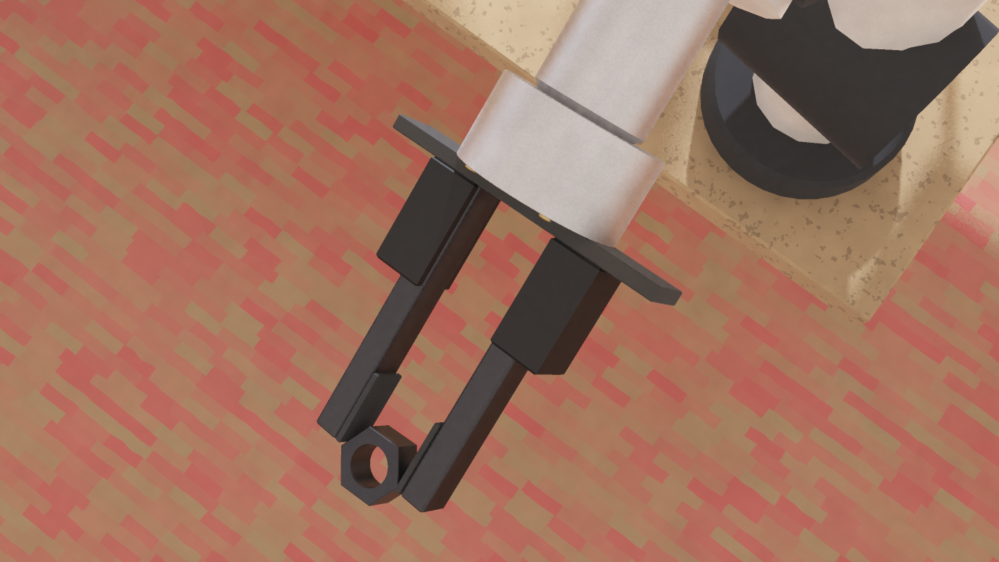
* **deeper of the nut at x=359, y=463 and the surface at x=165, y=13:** the surface at x=165, y=13
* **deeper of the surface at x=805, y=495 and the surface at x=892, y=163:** the surface at x=805, y=495
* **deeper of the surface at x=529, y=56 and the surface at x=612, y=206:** the surface at x=529, y=56
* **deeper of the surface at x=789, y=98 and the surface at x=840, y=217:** the surface at x=840, y=217
